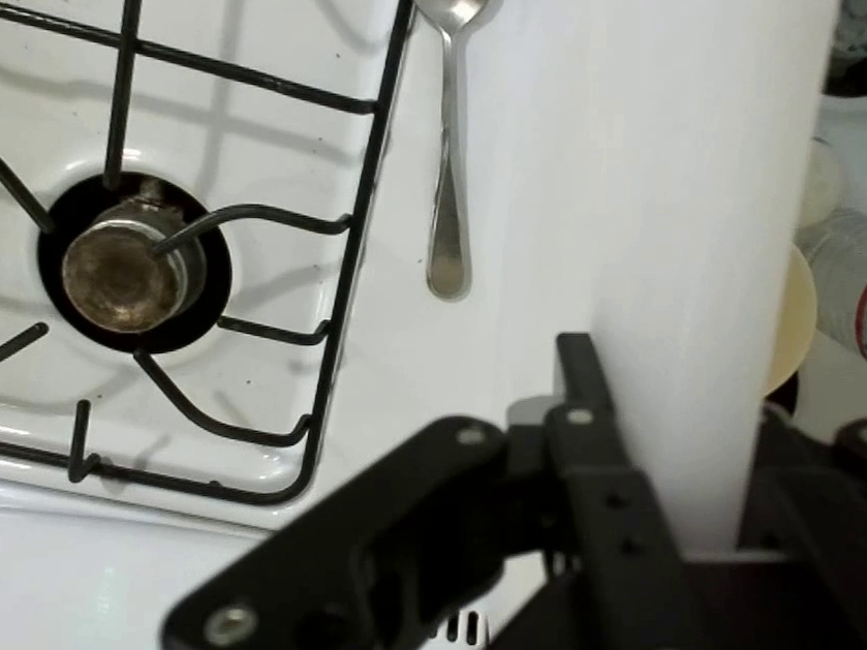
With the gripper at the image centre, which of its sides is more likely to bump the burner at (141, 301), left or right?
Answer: Left.
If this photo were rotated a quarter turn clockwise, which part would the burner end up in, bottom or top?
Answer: Top.
